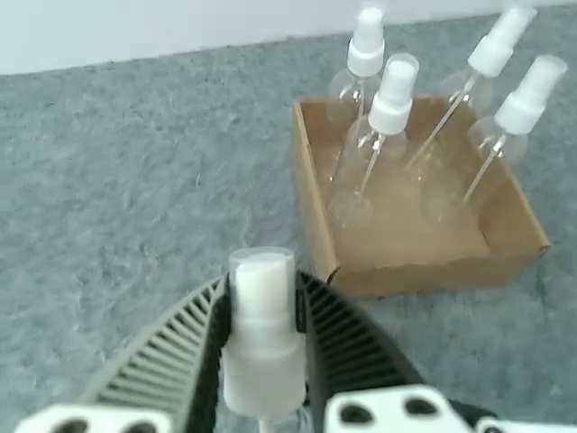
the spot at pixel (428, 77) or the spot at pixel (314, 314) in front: The spot at pixel (314, 314).
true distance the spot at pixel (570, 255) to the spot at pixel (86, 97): 0.494 m.
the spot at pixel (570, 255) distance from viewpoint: 0.345 m.
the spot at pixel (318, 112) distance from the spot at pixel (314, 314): 0.303 m.
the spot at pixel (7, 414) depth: 0.267 m.
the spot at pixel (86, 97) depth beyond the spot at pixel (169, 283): 0.126 m.
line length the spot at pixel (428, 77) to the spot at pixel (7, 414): 0.506 m.
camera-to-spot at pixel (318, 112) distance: 0.384 m.
